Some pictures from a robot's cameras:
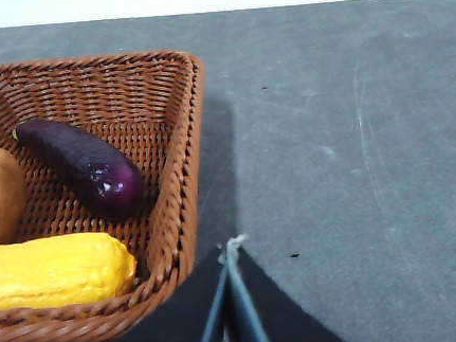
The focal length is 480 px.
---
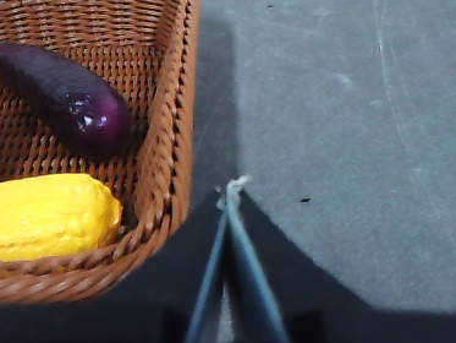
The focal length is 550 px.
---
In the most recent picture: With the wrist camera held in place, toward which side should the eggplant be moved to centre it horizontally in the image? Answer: right
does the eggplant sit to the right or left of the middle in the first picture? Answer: left
